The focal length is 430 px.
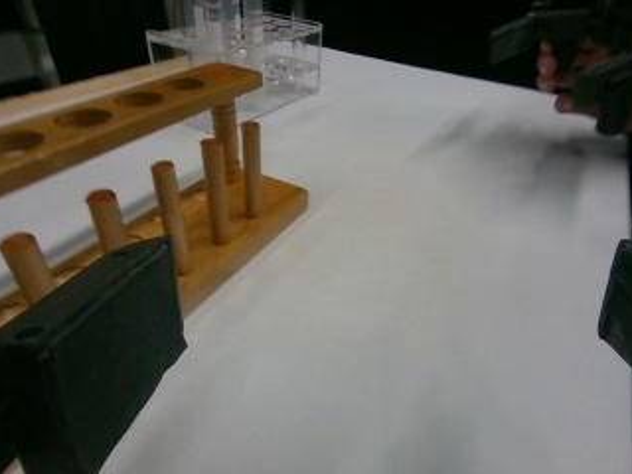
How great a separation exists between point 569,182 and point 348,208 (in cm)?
19.3

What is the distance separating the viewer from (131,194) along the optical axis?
0.303 meters

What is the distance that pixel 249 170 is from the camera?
0.779 ft

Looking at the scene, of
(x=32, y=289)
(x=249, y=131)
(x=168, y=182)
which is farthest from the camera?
(x=249, y=131)

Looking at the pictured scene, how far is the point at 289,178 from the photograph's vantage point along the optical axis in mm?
329

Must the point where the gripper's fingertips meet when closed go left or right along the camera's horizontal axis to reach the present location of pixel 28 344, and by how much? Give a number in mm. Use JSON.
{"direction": "left", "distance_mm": 54}

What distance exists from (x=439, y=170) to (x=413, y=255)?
4.74 inches

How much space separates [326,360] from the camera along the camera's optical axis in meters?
0.195

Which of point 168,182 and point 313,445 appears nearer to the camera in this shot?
point 313,445

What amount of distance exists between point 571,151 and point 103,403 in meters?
0.436

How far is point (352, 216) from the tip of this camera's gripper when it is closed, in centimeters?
17.9

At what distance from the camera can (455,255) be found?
0.844ft

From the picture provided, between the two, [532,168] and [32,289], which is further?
[532,168]

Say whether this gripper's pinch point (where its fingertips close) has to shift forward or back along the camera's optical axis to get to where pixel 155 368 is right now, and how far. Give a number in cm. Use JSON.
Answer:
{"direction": "back", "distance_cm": 3.4}

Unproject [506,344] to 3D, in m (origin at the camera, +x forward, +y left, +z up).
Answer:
(0.202, -0.093, -0.053)

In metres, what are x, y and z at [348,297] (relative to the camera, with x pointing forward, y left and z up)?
(0.227, -0.018, -0.032)

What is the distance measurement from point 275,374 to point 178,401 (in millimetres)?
40

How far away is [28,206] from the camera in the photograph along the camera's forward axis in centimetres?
28.7

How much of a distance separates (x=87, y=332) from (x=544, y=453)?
0.170 m

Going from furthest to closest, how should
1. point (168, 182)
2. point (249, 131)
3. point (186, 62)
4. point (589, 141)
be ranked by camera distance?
point (186, 62), point (589, 141), point (249, 131), point (168, 182)

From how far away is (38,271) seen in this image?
0.146 m

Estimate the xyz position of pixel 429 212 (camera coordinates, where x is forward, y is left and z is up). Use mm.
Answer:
(296, -80, 17)

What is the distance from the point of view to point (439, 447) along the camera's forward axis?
0.161 meters

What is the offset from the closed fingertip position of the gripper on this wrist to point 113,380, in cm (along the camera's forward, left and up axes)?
(-4.4, 5.0, -1.5)

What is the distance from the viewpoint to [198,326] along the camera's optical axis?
8.25 inches

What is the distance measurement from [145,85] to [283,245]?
113 mm

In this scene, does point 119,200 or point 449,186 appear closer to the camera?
point 119,200
